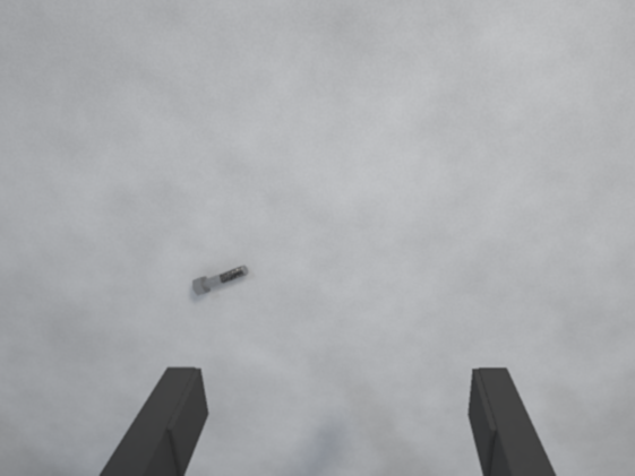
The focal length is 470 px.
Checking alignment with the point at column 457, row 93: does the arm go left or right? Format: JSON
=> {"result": "right"}
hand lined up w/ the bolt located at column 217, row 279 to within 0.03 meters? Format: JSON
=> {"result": false}
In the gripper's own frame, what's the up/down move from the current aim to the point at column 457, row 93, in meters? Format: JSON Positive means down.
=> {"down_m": -0.08}
